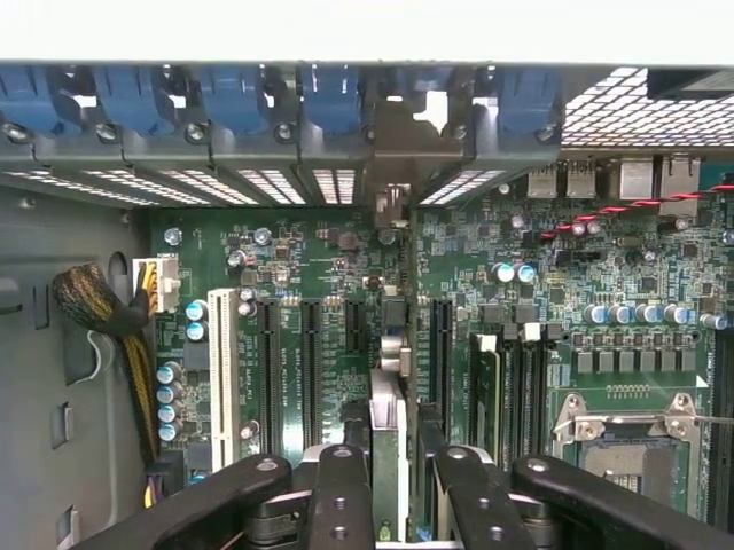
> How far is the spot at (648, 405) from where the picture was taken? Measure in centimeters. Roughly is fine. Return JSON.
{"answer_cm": 22}
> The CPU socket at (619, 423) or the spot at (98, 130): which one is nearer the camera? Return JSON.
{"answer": "spot at (98, 130)"}
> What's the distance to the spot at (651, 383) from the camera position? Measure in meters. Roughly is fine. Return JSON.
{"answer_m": 0.22}
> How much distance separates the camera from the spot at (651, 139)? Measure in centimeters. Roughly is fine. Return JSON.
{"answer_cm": 17}
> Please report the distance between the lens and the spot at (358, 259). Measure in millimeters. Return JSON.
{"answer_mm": 215}
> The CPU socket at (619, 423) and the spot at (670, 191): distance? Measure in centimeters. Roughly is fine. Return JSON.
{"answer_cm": 11}
